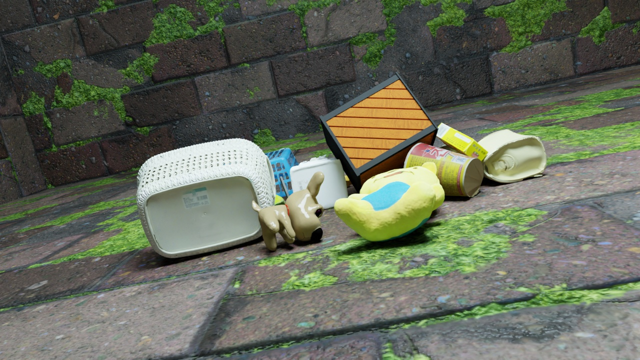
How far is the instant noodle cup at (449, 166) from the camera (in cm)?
81.2
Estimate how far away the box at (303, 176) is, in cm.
94.1
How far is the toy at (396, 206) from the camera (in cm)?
70.7
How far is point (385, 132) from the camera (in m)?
0.846
